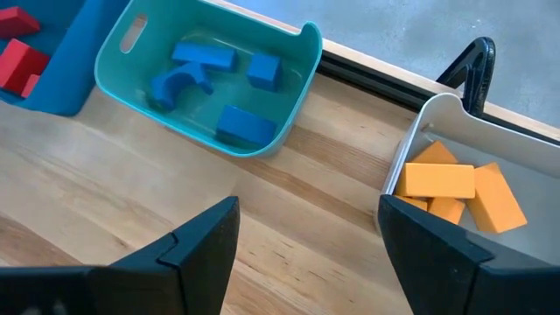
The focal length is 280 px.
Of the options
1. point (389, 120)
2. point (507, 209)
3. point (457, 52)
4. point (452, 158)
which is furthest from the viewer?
point (457, 52)

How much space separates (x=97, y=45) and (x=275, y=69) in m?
0.228

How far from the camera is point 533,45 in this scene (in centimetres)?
120.8

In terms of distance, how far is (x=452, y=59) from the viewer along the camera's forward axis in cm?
122.6

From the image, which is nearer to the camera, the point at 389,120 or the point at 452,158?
the point at 452,158

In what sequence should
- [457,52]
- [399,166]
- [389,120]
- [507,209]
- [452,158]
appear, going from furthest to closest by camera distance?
[457,52] → [389,120] → [452,158] → [507,209] → [399,166]

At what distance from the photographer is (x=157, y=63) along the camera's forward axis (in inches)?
13.58

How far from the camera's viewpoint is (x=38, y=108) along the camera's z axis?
0.313 m

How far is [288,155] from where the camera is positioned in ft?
1.079

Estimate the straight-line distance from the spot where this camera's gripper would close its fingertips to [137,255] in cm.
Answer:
6.3

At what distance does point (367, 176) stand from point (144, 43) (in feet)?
0.959

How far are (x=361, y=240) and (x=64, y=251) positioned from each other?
34.3cm

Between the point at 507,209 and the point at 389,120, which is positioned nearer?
the point at 507,209

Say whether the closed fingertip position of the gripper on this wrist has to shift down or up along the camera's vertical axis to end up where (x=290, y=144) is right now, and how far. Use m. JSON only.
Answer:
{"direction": "up", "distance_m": 0.035}

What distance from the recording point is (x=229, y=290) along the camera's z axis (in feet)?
0.999

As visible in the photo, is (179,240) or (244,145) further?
(244,145)

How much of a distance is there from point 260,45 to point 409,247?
0.309 metres

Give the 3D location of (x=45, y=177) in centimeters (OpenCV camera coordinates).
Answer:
(-29.9, 2.3, 35.1)

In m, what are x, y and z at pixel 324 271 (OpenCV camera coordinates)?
(0.041, 0.119, 0.300)

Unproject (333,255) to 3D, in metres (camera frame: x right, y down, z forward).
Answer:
(0.052, 0.104, 0.302)

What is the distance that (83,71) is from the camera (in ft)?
1.127

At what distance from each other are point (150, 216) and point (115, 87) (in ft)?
0.482

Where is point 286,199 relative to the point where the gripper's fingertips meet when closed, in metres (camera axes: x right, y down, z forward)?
(-0.009, 0.028, 0.210)

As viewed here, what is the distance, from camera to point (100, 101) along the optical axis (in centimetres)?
36.5

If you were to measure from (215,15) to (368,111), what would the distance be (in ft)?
0.687

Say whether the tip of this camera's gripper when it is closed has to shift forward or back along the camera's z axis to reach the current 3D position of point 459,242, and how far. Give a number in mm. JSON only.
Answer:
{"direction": "back", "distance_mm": 42}

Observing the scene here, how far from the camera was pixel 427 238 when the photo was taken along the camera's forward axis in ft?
0.245
